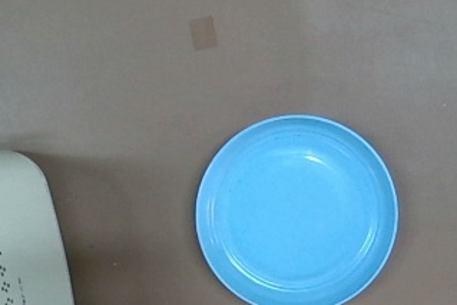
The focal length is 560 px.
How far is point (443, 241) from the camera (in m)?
0.570
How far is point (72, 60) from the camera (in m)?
0.548
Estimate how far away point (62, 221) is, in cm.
57.2
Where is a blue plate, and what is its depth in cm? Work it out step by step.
Pixel: (297, 201)
Endpoints: (196, 214), (397, 214)
Size in pixels = 397 − 196 = 201 px
Physical size ≈ 19.8 cm
Depth = focal length × physical size / size in pixels = 560 × 19.8 / 201 = 55.2 cm
